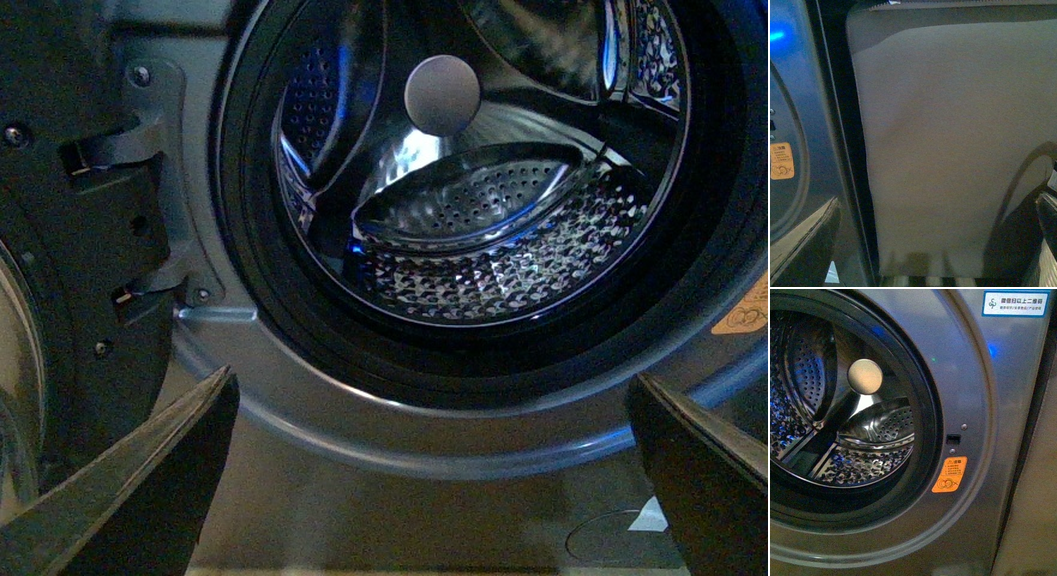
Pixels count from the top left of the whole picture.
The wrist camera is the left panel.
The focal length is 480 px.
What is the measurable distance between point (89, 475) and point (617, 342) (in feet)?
1.327

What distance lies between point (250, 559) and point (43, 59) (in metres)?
0.536

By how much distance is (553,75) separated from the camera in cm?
68.2

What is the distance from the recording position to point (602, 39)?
64.8 centimetres

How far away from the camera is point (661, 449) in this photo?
8.6 cm

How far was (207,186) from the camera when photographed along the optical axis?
0.985 ft

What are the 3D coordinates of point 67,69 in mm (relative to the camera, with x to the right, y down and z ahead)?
(-147, -104, 220)

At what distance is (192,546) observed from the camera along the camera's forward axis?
0.083 metres

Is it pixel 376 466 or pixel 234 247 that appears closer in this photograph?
pixel 234 247

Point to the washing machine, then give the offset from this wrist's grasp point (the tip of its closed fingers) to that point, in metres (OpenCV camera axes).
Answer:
[360, 447], offset (-0.031, 0.117, 0.326)

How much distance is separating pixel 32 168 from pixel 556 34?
25.92 inches

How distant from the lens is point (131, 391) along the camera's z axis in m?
0.300

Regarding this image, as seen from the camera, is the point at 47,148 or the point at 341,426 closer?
the point at 47,148

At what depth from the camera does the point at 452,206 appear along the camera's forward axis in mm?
743

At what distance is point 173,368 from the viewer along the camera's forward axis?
368 mm

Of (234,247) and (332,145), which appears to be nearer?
(234,247)

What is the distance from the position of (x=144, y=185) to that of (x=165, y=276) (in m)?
0.062

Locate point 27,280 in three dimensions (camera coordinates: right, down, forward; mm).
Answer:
(-168, -7, 225)
